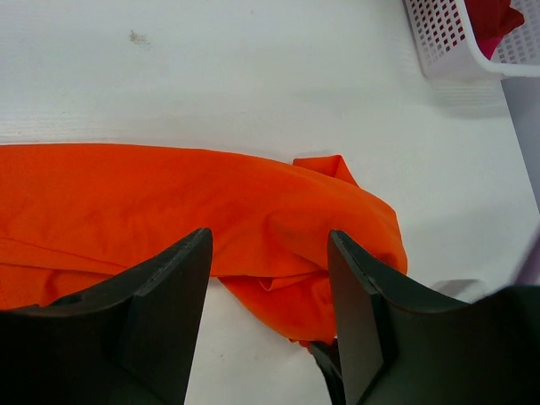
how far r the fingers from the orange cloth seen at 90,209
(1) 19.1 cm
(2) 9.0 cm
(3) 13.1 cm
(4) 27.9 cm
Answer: (1)
